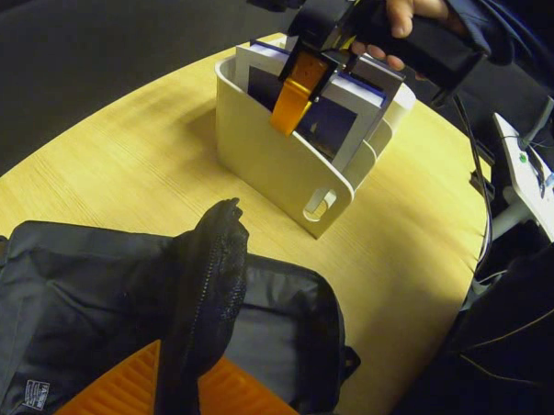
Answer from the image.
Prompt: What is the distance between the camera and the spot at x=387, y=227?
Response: About 0.500 m.

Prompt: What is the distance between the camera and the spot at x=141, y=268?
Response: About 0.292 m.

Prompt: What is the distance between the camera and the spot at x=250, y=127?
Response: About 0.371 m.

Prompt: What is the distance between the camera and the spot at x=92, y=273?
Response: About 0.263 m.

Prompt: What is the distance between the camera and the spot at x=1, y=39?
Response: About 0.185 m.

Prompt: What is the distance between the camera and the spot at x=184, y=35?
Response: About 0.501 m.

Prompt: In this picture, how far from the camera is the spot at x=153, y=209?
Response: About 0.409 m.

